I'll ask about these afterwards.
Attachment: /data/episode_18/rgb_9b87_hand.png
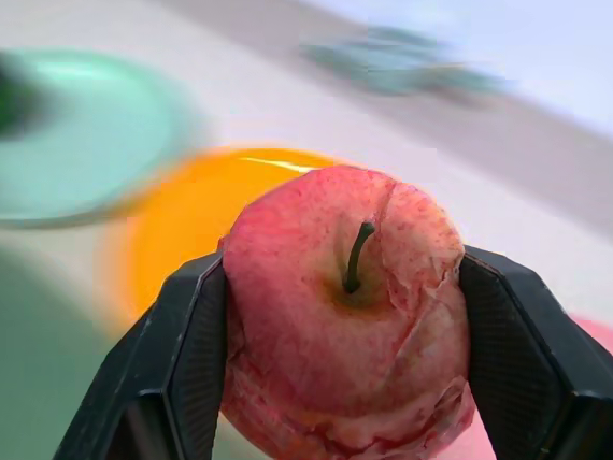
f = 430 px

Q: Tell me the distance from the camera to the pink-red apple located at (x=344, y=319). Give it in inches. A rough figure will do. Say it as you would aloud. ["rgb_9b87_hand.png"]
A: Three inches
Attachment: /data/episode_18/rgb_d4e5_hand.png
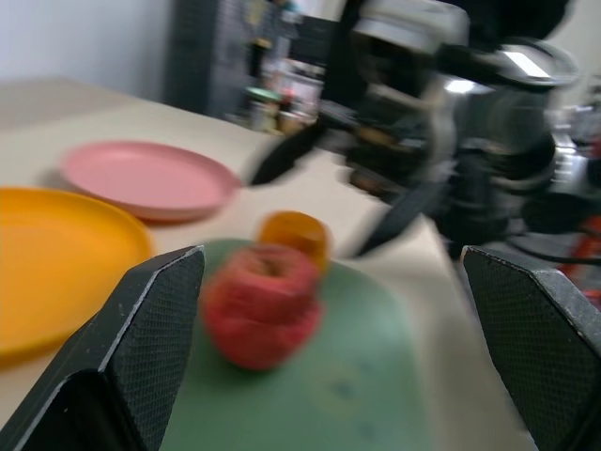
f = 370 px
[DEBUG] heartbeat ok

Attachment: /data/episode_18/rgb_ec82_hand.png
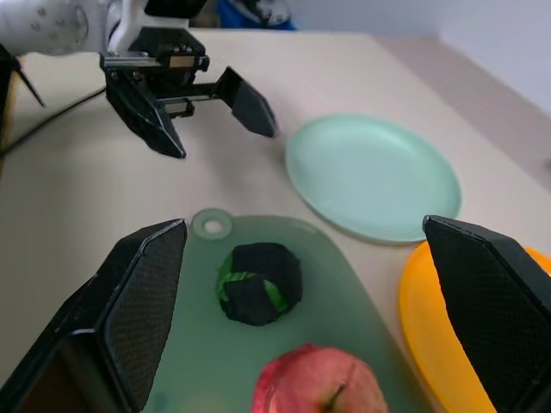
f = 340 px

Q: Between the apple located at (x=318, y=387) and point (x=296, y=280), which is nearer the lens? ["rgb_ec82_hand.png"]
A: The apple located at (x=318, y=387)
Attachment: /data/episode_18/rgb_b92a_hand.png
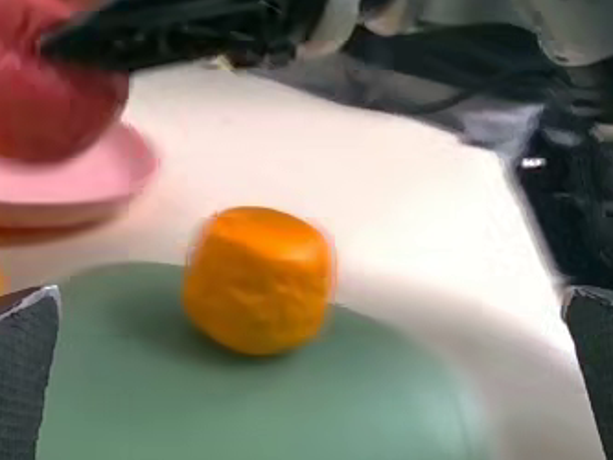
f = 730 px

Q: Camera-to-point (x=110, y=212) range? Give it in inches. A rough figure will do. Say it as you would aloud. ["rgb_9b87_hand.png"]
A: Eleven inches
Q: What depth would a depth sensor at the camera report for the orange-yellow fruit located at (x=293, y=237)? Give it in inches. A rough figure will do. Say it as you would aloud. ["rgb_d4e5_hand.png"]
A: Twelve inches
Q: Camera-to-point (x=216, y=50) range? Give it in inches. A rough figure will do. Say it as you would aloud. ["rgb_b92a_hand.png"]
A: Ten inches
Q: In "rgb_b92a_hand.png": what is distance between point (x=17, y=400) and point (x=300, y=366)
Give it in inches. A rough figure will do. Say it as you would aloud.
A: Ten inches
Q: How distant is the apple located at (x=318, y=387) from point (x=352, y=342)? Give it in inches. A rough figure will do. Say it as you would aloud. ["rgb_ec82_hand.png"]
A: Four inches
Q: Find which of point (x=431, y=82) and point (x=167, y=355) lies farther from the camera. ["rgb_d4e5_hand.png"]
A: Point (x=431, y=82)
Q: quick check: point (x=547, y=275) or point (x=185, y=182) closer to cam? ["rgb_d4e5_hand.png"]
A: Point (x=547, y=275)
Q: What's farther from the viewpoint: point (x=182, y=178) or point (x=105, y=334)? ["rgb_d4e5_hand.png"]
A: Point (x=182, y=178)
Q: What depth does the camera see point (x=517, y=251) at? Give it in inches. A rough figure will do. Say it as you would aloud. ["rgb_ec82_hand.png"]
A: Three inches
